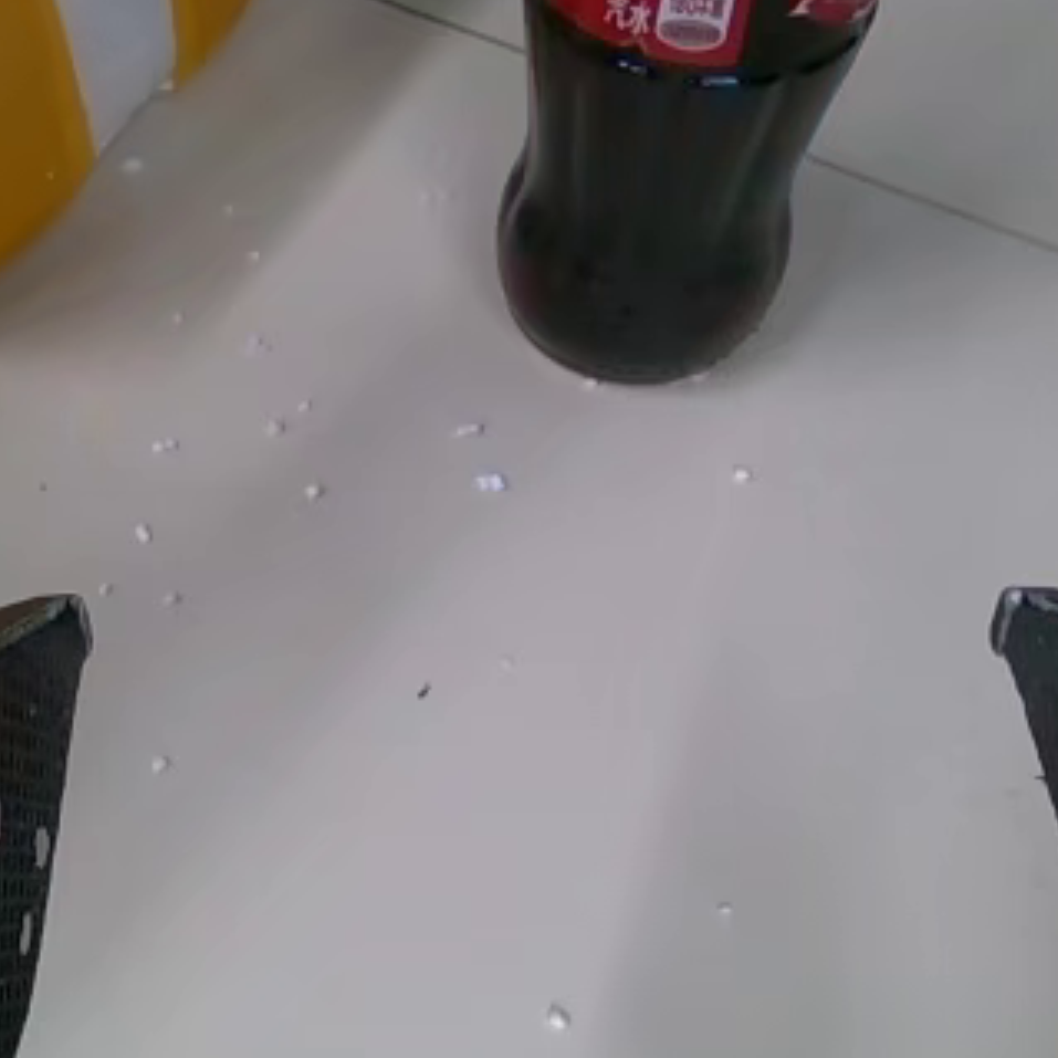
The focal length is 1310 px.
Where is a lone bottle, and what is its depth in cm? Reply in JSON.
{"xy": [698, 74], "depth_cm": 20.3}
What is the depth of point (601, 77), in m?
0.210
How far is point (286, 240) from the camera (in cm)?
29.7
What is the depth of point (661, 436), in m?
0.268
